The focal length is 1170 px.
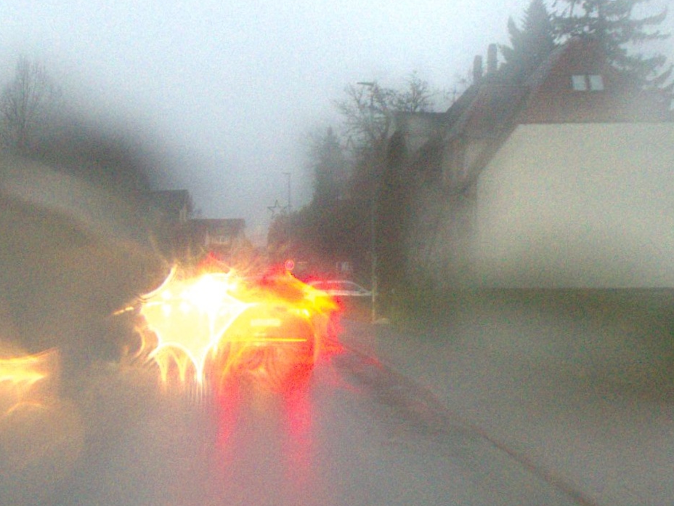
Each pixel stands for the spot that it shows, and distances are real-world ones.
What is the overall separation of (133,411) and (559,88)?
32349mm

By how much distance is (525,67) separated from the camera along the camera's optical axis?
72.2 meters

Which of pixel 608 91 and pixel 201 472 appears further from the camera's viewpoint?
pixel 608 91

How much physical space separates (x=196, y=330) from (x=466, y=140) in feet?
85.5

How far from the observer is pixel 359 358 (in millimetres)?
20092

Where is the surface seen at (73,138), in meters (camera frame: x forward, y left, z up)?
(50.30, 11.29, 4.68)

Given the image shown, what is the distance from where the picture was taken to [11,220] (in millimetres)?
50396

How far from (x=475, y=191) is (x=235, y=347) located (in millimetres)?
24046

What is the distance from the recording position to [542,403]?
47.5 feet

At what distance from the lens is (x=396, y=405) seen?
15.0 meters

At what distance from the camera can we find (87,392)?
16.8m

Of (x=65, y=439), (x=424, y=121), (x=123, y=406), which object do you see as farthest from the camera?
(x=424, y=121)

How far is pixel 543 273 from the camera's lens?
42.5 metres

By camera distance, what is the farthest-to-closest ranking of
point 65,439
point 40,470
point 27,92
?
point 27,92
point 65,439
point 40,470

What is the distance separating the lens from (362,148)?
142ft

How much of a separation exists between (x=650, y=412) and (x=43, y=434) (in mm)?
6476

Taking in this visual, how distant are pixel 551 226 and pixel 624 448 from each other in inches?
1275

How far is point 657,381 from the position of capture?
15.2 metres

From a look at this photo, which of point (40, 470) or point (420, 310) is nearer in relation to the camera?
point (40, 470)

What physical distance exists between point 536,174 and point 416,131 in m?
18.1

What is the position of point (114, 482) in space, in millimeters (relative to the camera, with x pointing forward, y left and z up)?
(9060, 1733, -1696)

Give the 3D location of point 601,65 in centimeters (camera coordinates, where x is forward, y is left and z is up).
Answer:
(4432, -991, 672)

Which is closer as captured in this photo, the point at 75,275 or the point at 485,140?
the point at 485,140
